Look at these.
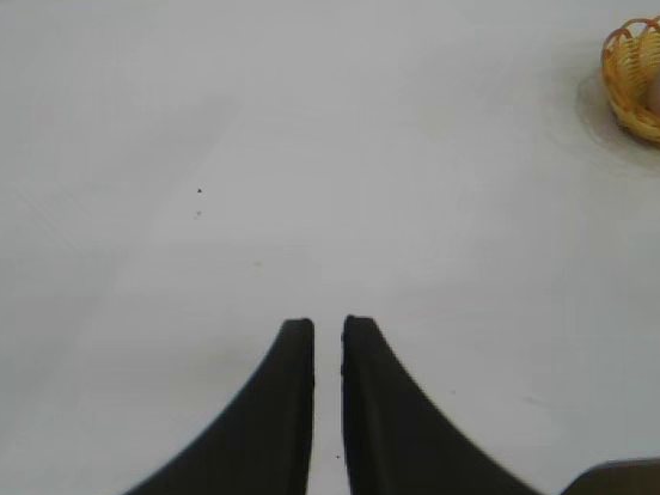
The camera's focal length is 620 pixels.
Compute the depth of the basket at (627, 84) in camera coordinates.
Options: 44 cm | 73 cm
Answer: 44 cm
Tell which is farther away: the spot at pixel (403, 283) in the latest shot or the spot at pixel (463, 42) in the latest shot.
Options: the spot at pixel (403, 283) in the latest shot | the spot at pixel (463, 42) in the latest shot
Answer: the spot at pixel (463, 42) in the latest shot
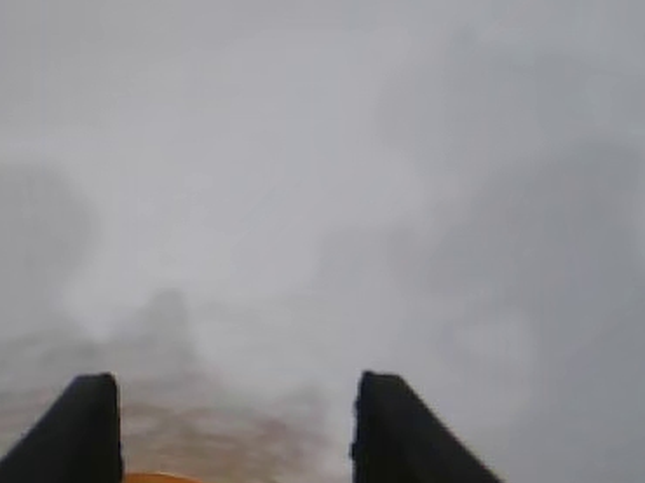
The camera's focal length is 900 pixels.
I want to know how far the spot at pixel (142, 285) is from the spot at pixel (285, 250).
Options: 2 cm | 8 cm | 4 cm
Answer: 4 cm
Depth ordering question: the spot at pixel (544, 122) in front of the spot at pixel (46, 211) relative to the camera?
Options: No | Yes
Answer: No
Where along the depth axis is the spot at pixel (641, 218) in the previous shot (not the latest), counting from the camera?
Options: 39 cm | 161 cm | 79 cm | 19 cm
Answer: 39 cm
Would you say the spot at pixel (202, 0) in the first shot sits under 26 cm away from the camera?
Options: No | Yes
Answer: No
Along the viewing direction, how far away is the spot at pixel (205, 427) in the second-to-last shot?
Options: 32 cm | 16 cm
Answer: 32 cm
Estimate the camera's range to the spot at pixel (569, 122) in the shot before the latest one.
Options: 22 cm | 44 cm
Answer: 44 cm
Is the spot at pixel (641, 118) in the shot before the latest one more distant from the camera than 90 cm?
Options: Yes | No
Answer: No
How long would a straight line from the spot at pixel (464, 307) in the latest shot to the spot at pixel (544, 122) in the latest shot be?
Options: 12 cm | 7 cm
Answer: 7 cm
